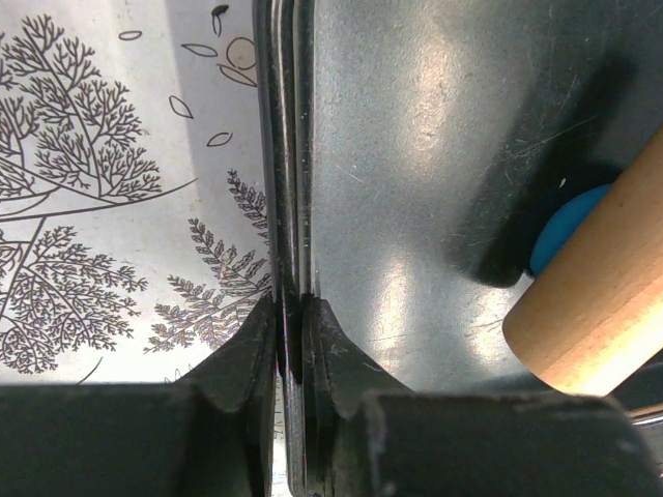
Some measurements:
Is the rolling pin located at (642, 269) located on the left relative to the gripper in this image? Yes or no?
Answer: No
